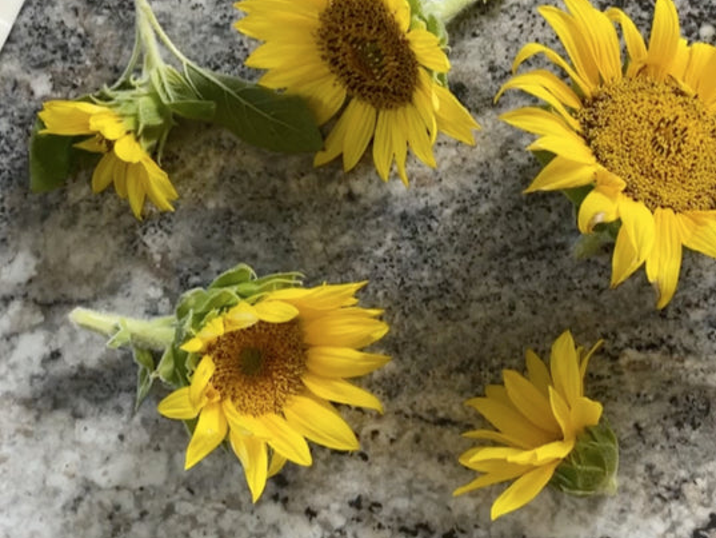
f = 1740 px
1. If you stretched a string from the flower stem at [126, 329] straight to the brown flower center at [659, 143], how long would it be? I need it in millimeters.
153 mm
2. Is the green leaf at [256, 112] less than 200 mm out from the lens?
no
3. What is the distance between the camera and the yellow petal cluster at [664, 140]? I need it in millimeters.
460 mm
